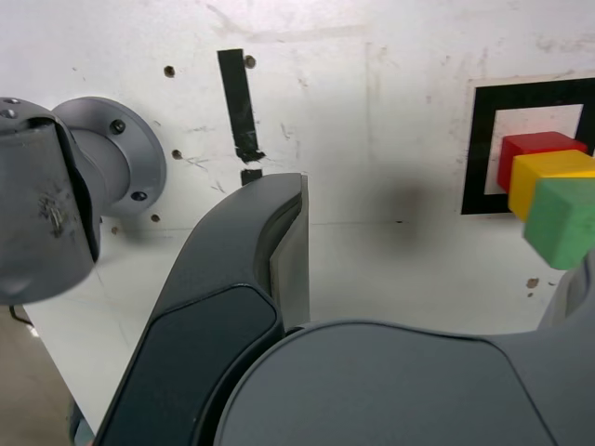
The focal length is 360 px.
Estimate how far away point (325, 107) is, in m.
0.284
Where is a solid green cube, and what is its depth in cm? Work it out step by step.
Position in the image: (561, 222)
Edge pixels: (559, 178), (559, 268)
Size in the image = 268 − 178 = 90 px
Real size ≈ 5.6 cm
Depth = focal length × real size / size in the image = 360 × 5.6 / 90 = 22.4 cm
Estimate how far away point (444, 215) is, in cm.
31.6
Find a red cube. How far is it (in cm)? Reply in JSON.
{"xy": [546, 141], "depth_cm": 25.9}
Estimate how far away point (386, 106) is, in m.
0.278
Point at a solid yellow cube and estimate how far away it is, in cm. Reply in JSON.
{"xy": [567, 163], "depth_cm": 23.2}
